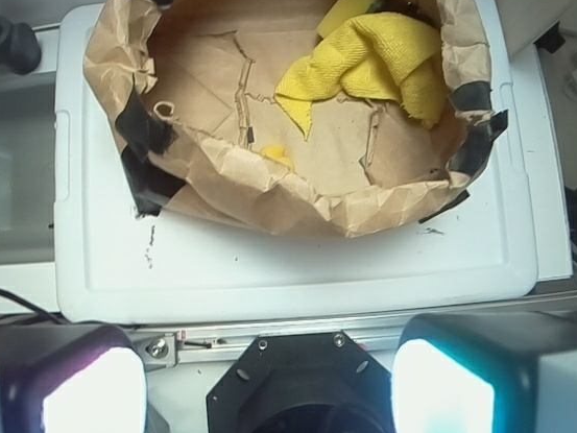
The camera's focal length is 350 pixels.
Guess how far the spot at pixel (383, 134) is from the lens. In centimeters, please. Its depth is about 30.3 centimeters.
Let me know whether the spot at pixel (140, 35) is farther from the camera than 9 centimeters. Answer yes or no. Yes.
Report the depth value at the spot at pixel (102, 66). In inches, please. It's about 7.9 inches away.
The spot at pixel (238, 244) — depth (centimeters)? About 30.2 centimeters.
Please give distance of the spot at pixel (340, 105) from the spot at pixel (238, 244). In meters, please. Straight line: 0.154 meters.
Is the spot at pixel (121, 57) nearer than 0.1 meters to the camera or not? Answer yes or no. No.
